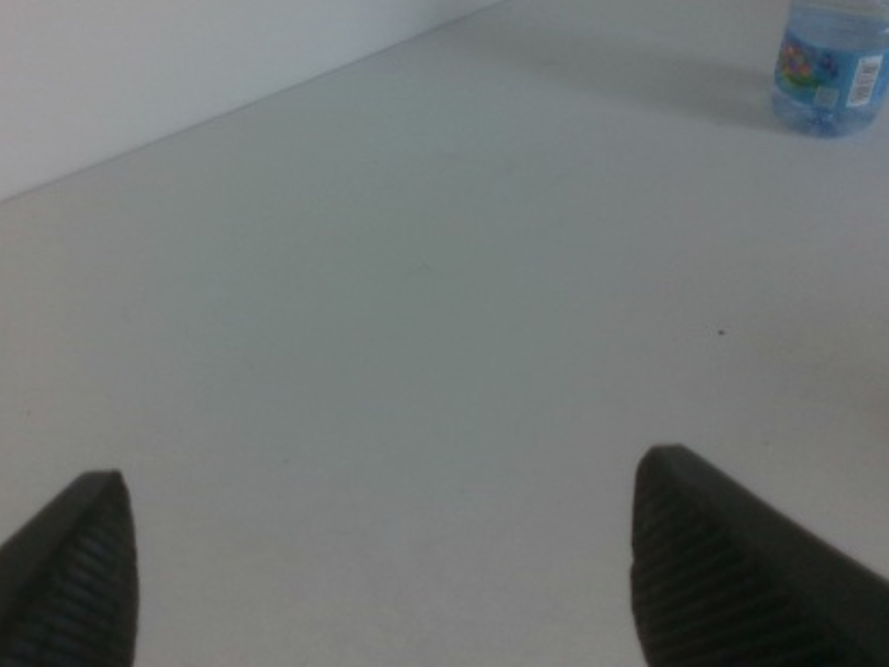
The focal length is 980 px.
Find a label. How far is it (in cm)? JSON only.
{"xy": [831, 80], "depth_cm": 56.5}
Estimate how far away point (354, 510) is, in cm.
42.1
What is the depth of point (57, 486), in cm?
44.3
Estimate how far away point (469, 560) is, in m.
0.397
